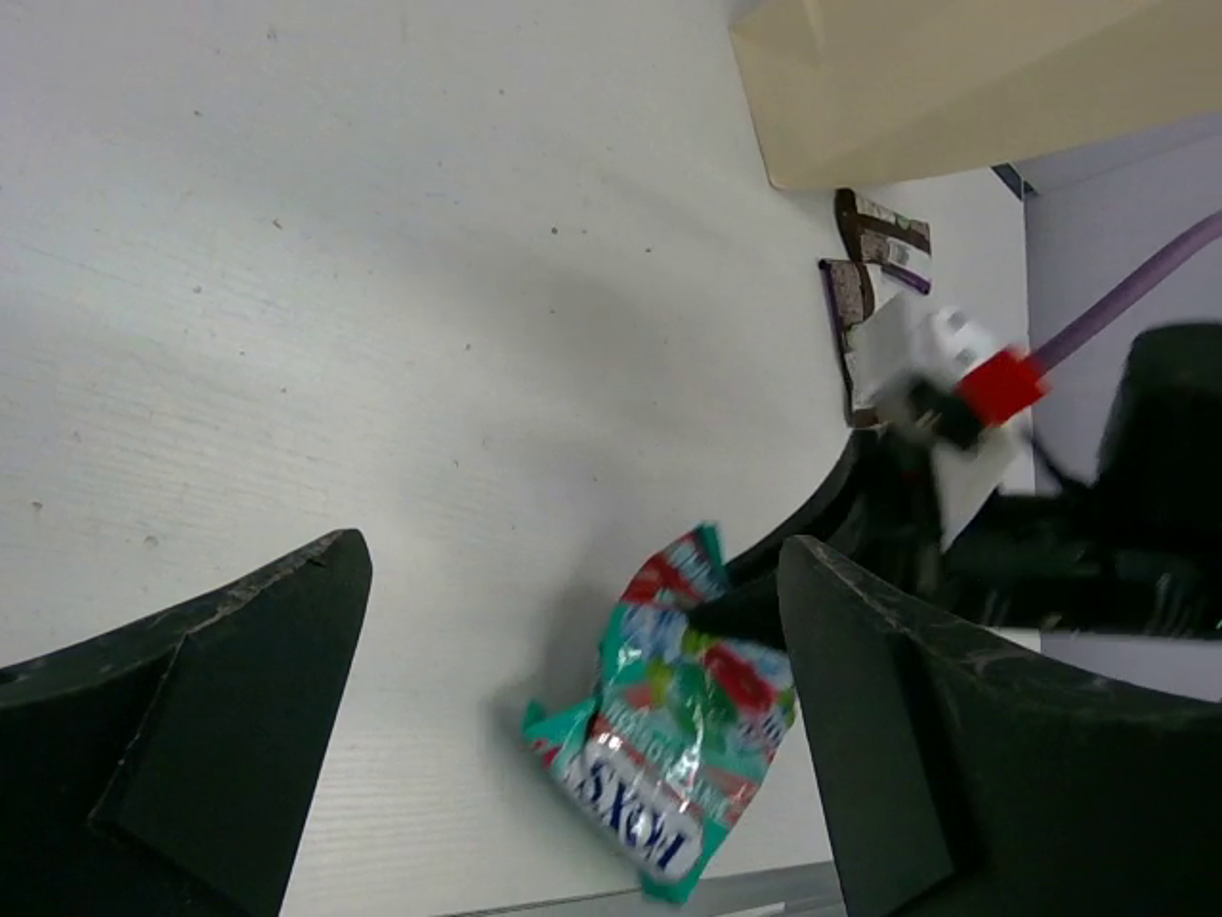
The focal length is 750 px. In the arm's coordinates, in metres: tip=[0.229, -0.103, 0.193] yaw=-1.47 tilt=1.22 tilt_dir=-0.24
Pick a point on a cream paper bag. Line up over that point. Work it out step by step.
Cream paper bag: pixel (955, 77)
Going straight down, the gripper lands at: (263, 583)
Error right in the image ≈ 0.305 m
Error up in the image ≈ 0.292 m
Image right, in the arm's axes = (cos(yaw), sin(yaw)) = (cos(-1.47), sin(-1.47)) = (0.101, -0.995)
Image up, in the arm's axes = (-sin(yaw), cos(yaw)) = (0.995, 0.101)
Move = error right · image right + error up · image up = 0.305 · (0.101, -0.995) + 0.292 · (0.995, 0.101) = (0.321, -0.274) m
Goal = tip + move = (0.229, -0.103) + (0.321, -0.274) = (0.550, -0.377) m
Distance to move = √(0.321² + (-0.274)²) = 0.422 m
Lined up before moving (within 0.02 m)? 0.422 ≥ 0.02, so no
